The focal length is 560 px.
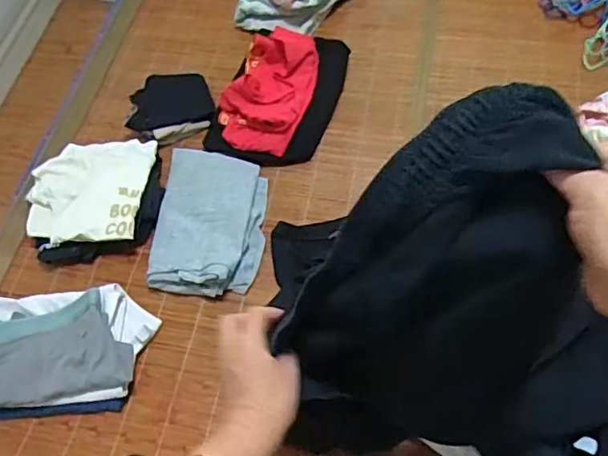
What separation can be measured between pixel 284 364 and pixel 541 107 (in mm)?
282

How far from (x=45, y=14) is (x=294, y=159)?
4.774 feet

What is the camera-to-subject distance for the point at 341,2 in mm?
1286

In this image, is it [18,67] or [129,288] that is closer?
[129,288]

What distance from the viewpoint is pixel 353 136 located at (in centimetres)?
112.2

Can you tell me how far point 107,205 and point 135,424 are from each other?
380mm

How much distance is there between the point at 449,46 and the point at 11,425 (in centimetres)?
108.4

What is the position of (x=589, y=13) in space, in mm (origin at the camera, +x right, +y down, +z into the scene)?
(605, -454, 1193)

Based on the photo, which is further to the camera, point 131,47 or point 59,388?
point 131,47

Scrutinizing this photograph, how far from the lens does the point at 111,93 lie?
1254 mm

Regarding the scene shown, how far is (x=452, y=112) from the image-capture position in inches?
14.06

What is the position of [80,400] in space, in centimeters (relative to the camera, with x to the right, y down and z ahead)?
(-34.1, 26.3, 86.1)

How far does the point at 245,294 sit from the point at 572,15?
912mm

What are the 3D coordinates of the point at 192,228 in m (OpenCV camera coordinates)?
(-0.197, 0.001, 0.995)

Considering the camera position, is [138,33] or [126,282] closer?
[126,282]

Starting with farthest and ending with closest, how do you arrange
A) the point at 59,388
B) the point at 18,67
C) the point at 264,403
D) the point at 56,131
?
the point at 18,67, the point at 56,131, the point at 59,388, the point at 264,403

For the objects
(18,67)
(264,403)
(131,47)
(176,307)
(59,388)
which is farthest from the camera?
(18,67)

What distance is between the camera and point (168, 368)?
0.915 m

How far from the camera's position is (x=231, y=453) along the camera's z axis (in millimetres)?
417

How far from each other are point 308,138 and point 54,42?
142.9 centimetres

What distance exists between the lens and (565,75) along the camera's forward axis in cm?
115.3

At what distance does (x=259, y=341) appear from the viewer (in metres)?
0.487

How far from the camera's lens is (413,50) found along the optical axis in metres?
1.212
